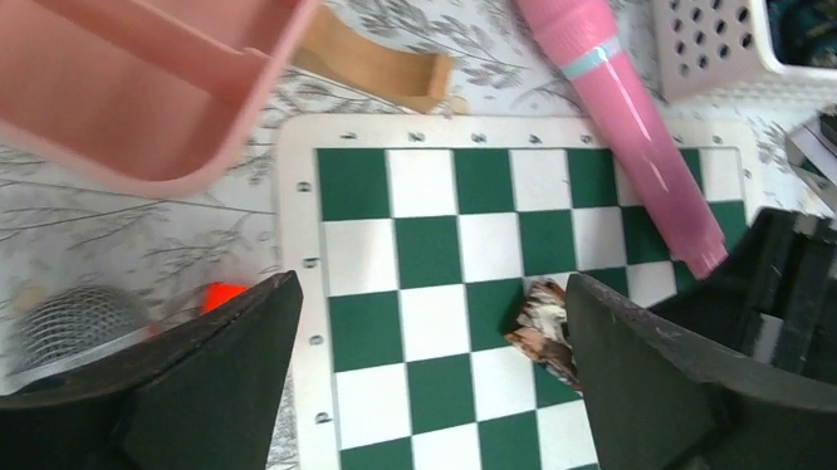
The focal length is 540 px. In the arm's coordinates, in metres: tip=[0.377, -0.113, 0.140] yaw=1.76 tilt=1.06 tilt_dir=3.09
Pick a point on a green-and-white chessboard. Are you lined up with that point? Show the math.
Green-and-white chessboard: at (439, 209)
Spot straight below the gripper: (330, 289)
Gap right in the picture ~ 0.057 m
Gap up in the picture ~ 0.042 m
Picture right, in the arm's axes = (cos(yaw), sin(yaw)) = (cos(1.76), sin(1.76)) = (-0.188, 0.982)
Picture up, in the arm's axes = (-sin(yaw), cos(yaw)) = (-0.982, -0.188)
Move = gap right * picture right + gap up * picture up = 0.057 * (-0.188, 0.982) + 0.042 * (-0.982, -0.188) = (-0.052, 0.048) m
Target = tip + move = (0.377, -0.113) + (-0.052, 0.048) = (0.325, -0.065) m
Distance to move = sqrt((-0.052)**2 + 0.048**2) = 0.071 m
Lined up (within 0.02 m)? 0.071 >= 0.02, so no
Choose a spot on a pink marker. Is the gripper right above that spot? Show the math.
Pink marker: at (564, 8)
Spot straight below the gripper: (330, 289)
Gap right in the picture ~ 0.113 m
Gap up in the picture ~ 0.150 m
Picture right, in the arm's axes = (cos(yaw), sin(yaw)) = (cos(1.76), sin(1.76)) = (-0.188, 0.982)
Picture up, in the arm's axes = (-sin(yaw), cos(yaw)) = (-0.982, -0.188)
Move = gap right * picture right + gap up * picture up = 0.113 * (-0.188, 0.982) + 0.150 * (-0.982, -0.188) = (-0.169, 0.083) m
Target = tip + move = (0.377, -0.113) + (-0.169, 0.083) = (0.208, -0.030) m
Distance to move = sqrt((-0.169)**2 + 0.083**2) = 0.188 m
Lined up (within 0.02 m)? 0.188 >= 0.02, so no
